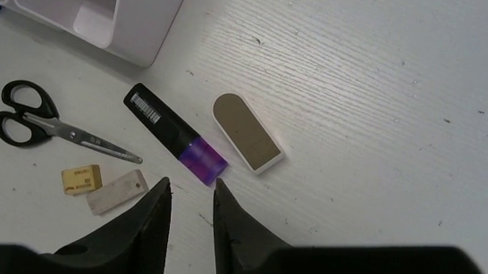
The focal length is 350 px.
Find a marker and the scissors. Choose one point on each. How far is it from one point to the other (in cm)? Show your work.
Marker: at (177, 137), depth ≈ 28.6 cm
Scissors: at (42, 121), depth ≈ 33.2 cm
Gap across the image ≈ 13.4 cm
Depth gap = 33.2 - 28.6 = 4.6 cm
Distance = √(gap across the image² + depth gap²) = √(13.4² + 4.6²) = 14.2 cm
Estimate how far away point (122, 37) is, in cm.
24.6
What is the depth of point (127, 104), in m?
0.304
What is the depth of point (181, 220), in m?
0.300
